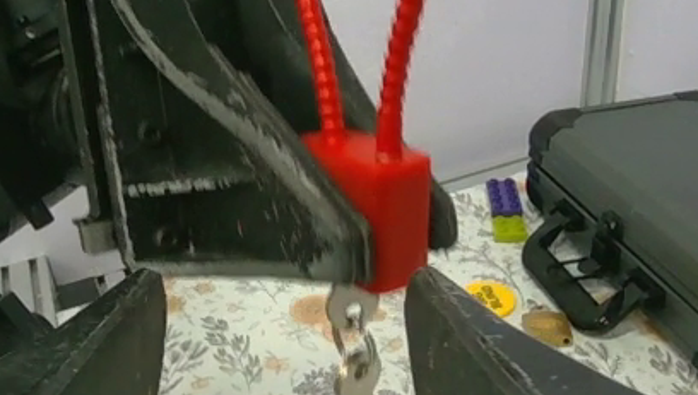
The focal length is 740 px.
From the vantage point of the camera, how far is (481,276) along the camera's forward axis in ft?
2.340

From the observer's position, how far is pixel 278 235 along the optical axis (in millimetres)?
172

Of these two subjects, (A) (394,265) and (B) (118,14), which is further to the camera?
(B) (118,14)

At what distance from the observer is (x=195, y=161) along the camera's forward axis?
19.6cm

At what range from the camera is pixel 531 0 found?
0.915 meters

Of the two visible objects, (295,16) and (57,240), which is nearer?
(295,16)

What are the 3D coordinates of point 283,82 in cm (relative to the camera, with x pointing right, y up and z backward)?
(-1.9, 3.2, -20.9)

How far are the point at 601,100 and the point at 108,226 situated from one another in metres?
0.896

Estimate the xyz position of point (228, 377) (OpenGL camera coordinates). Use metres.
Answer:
(-0.102, -0.150, -0.613)

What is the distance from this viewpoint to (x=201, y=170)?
7.63 inches

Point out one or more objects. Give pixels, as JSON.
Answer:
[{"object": "small silver key", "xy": [354, 371]}]

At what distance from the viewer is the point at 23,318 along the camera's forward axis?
0.469 m

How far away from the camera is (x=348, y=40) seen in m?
0.836

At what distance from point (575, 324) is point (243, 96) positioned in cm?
52.0

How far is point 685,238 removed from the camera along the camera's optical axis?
0.576 metres

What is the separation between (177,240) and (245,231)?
0.032m

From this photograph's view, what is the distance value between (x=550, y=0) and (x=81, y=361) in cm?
91.7

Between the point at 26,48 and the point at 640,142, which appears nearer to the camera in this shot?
the point at 26,48
